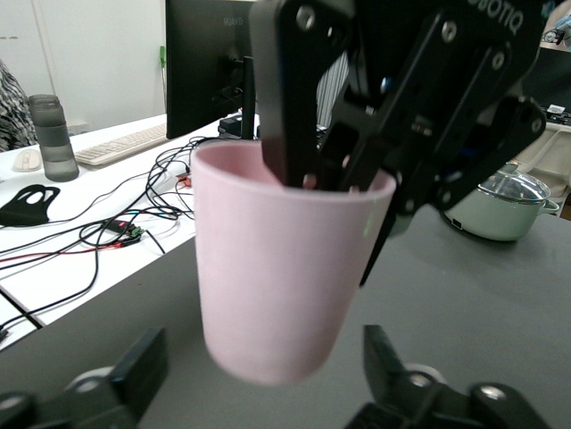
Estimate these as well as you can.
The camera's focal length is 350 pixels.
Q: Who's closer to the camera, pixel (95, 51) or the dark monitor at (209, 68)?
A: The dark monitor at (209, 68).
Q: How much is the distance from the dark monitor at (209, 68) to pixel (438, 264) in inches? A rough figure will do.
A: 30 inches.
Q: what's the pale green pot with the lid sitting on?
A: The grey table
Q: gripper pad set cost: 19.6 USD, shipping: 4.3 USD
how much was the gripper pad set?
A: 19.6 USD
Q: Guess how far pixel (233, 327) is from the lens. Report lengths in inches. A rough figure will do.
A: 6 inches.
Q: Identify whichever of pixel (113, 40) and pixel (517, 105) lies farther from the camera.
A: Pixel (113, 40).
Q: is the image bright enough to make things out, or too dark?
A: Bright enough, well lit
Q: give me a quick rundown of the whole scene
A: A black Robotiq gripper is holding a pink cup over a grey table, with parts of another gripper at the bottom edge. To the left is a white desk with a monitor, keyboard, bottle and a tangle of cables. A pale green lidded pot sits on the right.
